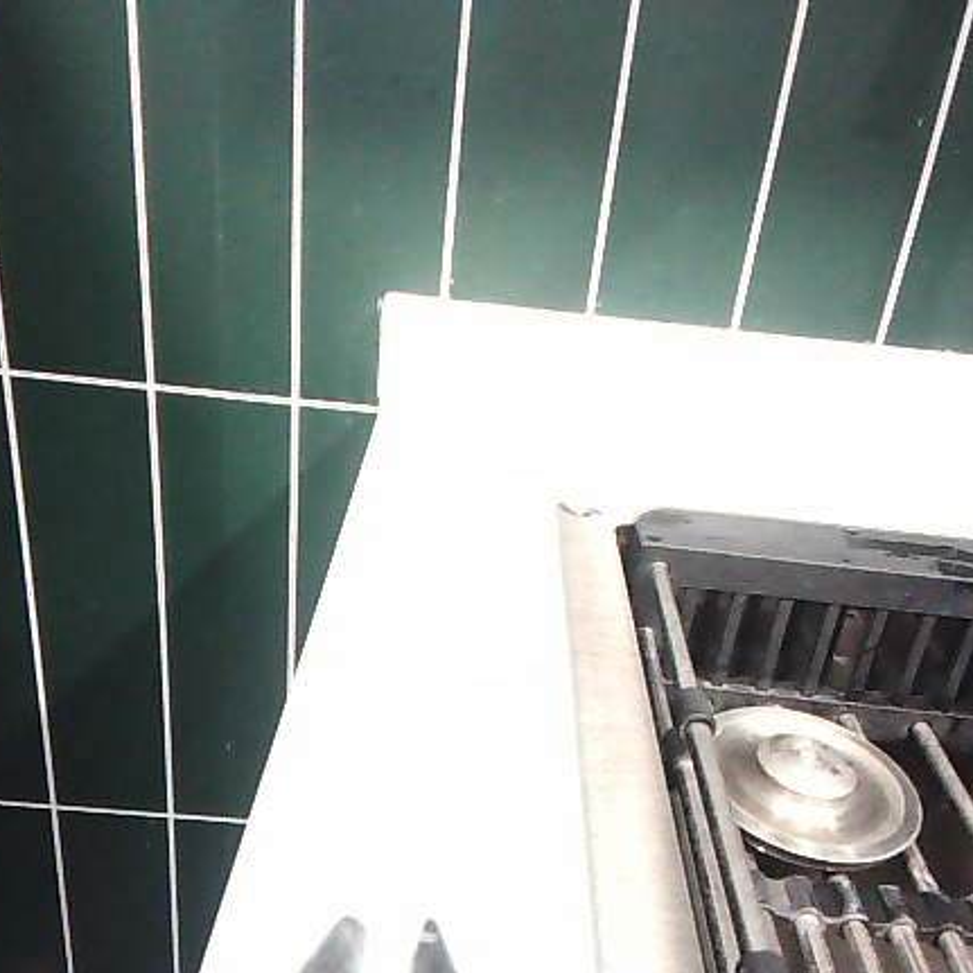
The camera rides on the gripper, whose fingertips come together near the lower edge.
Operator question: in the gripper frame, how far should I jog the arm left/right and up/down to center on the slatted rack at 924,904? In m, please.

right by 0.155 metres / down by 0.198 metres

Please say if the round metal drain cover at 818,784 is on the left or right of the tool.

right

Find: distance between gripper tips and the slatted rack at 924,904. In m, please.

0.312 metres

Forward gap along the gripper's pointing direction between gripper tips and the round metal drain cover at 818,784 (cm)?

22.5 centimetres

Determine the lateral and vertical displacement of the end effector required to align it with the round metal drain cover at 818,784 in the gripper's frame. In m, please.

right by 0.128 metres / down by 0.182 metres

